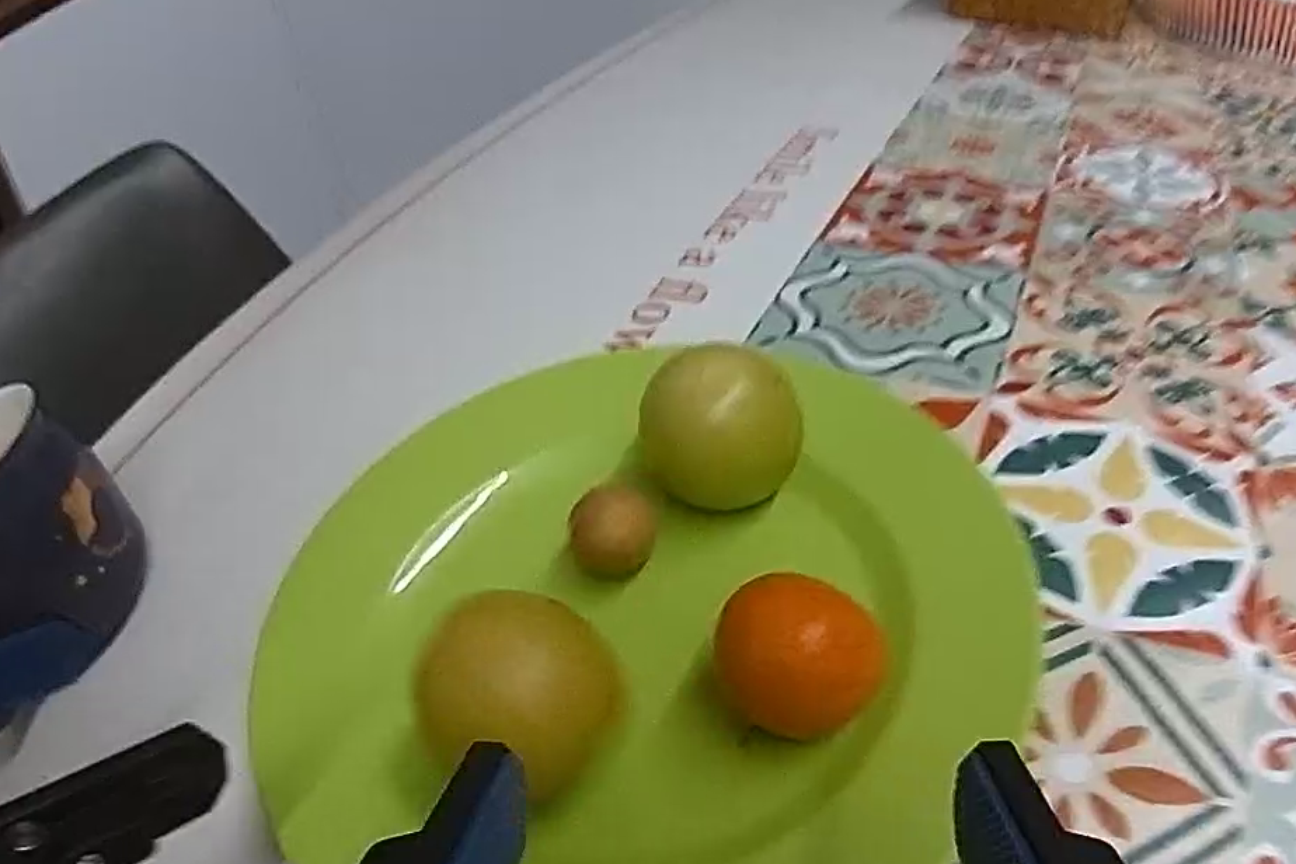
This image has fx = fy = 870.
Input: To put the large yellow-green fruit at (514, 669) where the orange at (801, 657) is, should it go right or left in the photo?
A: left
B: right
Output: B
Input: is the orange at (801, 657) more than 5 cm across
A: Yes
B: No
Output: B
